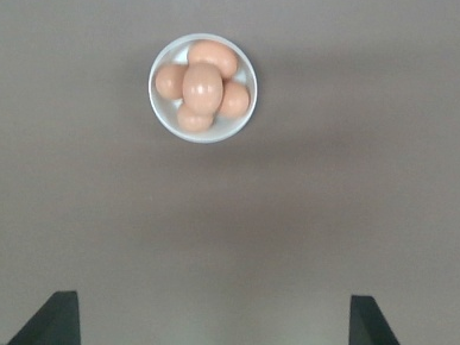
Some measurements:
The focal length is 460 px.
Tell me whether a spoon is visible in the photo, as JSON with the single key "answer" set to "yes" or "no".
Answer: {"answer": "no"}
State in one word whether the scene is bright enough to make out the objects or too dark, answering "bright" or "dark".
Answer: bright
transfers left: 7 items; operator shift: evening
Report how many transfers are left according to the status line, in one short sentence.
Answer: There are 7 items left to transfer.
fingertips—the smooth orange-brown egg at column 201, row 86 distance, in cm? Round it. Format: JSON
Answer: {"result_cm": 34}
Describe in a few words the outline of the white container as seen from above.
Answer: round, like a circle
